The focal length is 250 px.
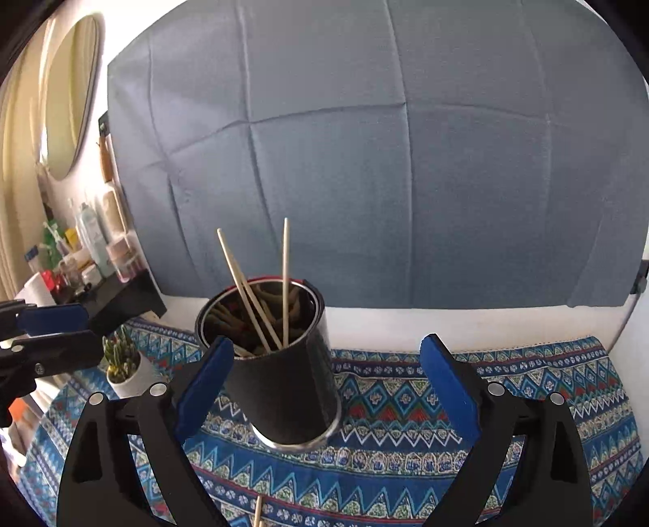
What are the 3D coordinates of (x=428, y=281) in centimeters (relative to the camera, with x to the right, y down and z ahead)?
(15.7, 1.8, 35.4)

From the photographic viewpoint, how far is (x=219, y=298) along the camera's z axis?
210 mm

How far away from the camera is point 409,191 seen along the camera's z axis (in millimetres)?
293

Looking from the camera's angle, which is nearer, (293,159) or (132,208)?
(293,159)

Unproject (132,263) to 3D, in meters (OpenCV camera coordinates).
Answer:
(-0.471, -0.016, 0.480)

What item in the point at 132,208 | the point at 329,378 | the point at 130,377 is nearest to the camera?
the point at 329,378

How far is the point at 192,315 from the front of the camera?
50.5 cm

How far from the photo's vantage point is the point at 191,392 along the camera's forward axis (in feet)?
0.23

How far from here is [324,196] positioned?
12.76 inches

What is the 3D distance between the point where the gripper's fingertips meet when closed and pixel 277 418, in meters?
0.12

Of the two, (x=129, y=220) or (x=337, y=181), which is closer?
(x=337, y=181)

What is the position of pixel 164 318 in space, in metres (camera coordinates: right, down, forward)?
(-0.423, 0.129, 0.553)

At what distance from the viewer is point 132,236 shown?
1.534ft

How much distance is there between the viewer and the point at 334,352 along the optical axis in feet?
1.16

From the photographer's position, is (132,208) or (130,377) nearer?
(130,377)

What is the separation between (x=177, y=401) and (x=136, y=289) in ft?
1.94

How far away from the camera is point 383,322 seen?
402 millimetres

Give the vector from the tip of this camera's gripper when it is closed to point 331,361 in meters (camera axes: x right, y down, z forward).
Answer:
(0.005, 0.044, 0.079)

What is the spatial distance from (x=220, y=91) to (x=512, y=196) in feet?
1.43

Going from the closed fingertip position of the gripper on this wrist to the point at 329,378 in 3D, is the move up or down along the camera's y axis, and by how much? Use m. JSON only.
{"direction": "down", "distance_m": 0.058}

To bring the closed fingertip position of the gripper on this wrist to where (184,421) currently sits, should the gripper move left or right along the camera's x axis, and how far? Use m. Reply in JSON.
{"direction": "left", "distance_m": 0.047}

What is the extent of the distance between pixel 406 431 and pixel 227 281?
391mm

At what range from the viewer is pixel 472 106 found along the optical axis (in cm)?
21.4

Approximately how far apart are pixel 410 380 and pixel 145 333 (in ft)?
1.60

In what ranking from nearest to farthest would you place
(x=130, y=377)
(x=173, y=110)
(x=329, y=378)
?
(x=329, y=378)
(x=130, y=377)
(x=173, y=110)

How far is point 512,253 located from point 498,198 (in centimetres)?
9.1

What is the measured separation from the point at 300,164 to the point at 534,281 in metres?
0.41
